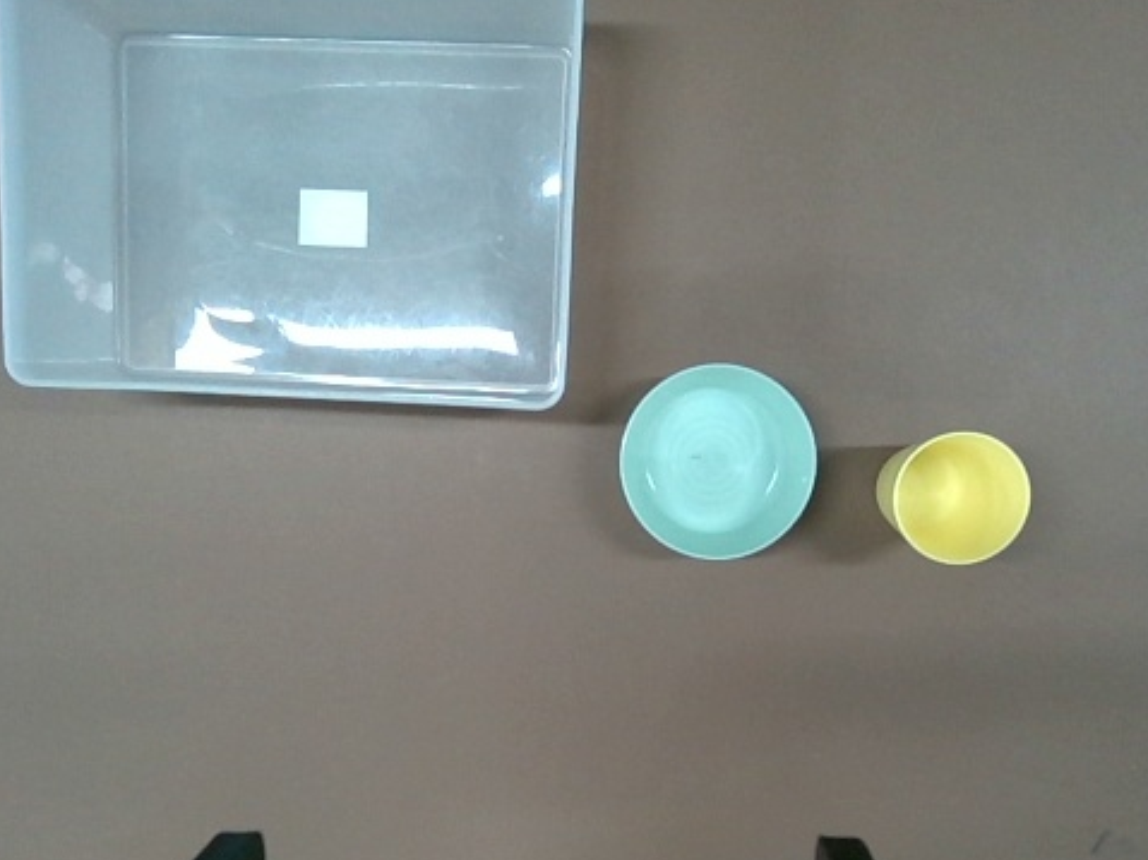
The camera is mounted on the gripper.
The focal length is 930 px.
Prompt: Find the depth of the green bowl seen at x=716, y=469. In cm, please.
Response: About 61.2 cm.

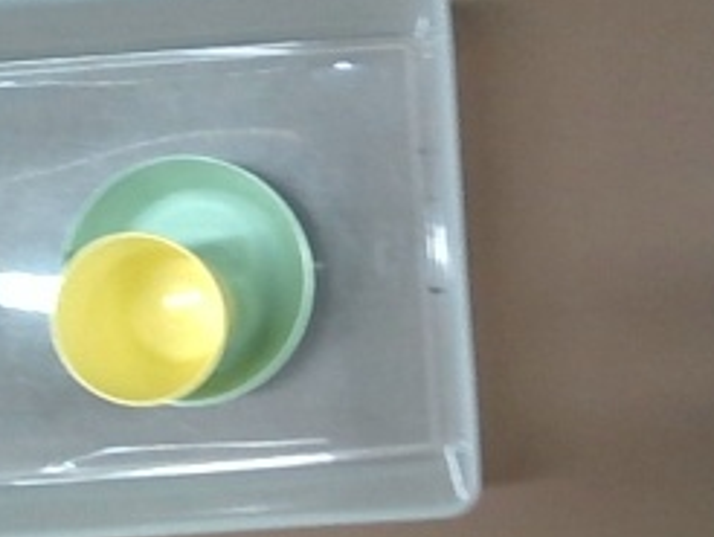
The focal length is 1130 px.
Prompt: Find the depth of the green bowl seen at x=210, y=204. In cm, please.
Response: About 57.8 cm.

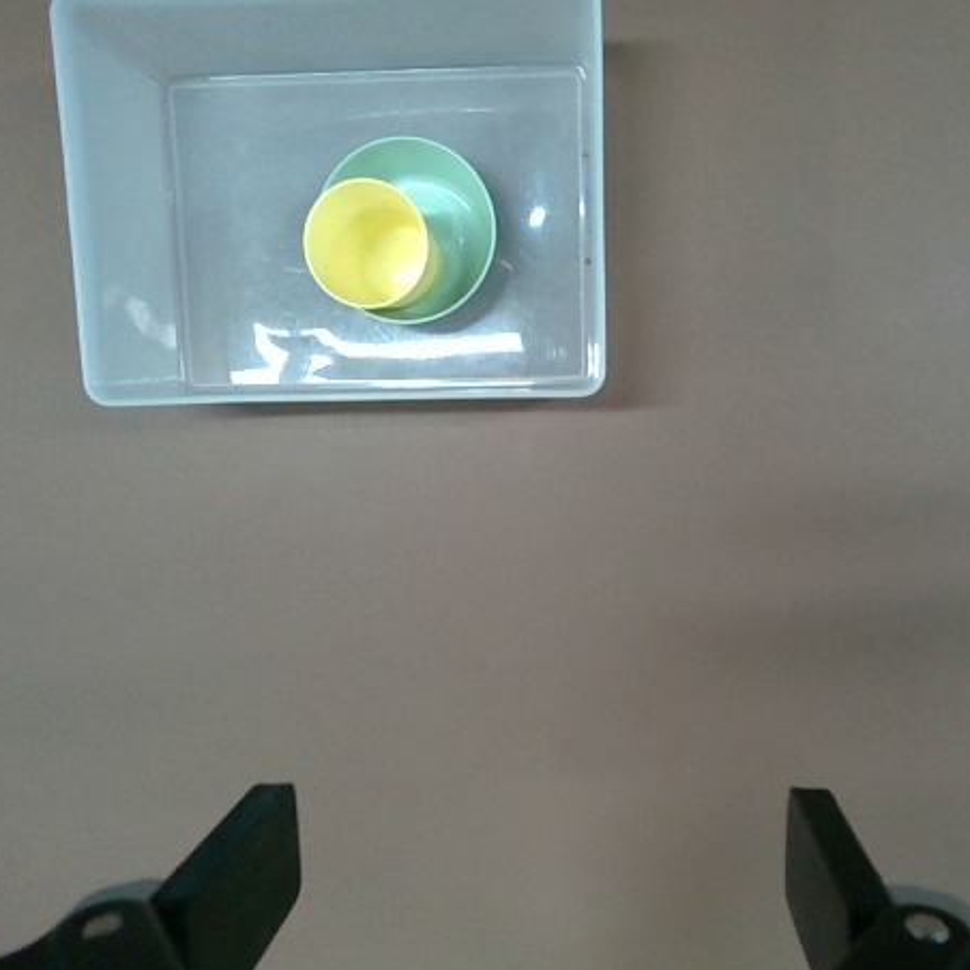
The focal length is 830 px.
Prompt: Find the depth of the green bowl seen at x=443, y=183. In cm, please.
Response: About 57.5 cm.

